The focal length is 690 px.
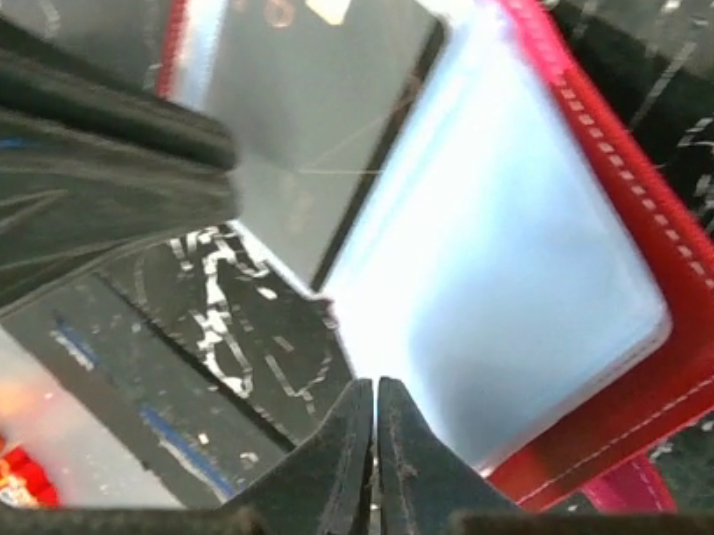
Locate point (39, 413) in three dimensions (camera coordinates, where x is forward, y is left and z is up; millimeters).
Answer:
(482, 222, -102)

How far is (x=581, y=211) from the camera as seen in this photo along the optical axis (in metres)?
0.110

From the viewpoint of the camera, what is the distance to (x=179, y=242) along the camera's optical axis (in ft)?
0.824

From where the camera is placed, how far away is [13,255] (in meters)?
0.153

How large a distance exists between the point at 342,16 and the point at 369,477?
9.4cm

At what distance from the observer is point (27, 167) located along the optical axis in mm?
128

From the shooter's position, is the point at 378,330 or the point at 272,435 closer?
the point at 378,330

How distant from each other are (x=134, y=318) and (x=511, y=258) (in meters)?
0.228

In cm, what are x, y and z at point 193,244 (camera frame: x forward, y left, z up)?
(24.5, 5.7, 0.8)

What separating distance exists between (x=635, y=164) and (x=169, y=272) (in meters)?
0.195

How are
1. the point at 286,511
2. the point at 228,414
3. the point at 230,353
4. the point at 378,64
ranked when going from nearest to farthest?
the point at 286,511 → the point at 378,64 → the point at 230,353 → the point at 228,414

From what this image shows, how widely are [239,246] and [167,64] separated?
0.195 ft

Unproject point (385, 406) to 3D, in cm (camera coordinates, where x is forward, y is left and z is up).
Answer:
(12.3, -0.5, -2.5)

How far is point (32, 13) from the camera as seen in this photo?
0.244 m

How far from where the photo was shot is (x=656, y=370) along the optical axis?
11.0 cm

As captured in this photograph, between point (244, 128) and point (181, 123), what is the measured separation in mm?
25

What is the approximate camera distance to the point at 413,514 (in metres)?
0.075

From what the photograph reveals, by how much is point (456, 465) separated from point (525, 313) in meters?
0.037

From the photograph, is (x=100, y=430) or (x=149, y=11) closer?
(x=149, y=11)

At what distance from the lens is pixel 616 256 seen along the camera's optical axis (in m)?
0.104

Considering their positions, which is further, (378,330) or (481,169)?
(378,330)

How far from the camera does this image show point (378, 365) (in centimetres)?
17.1

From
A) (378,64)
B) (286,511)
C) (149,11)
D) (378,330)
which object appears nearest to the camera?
(286,511)
